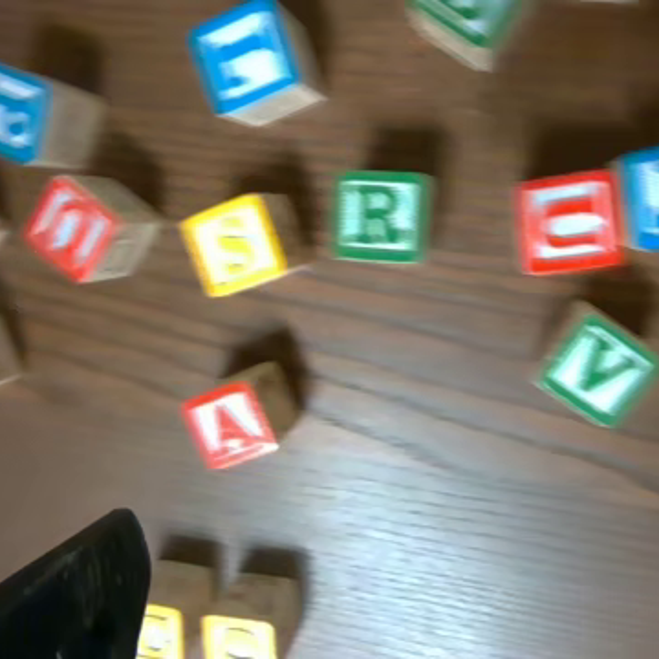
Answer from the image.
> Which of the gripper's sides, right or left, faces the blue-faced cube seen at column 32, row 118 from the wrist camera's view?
left
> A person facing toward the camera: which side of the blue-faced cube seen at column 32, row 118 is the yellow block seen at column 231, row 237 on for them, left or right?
left
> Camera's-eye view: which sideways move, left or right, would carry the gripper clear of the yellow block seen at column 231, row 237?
right
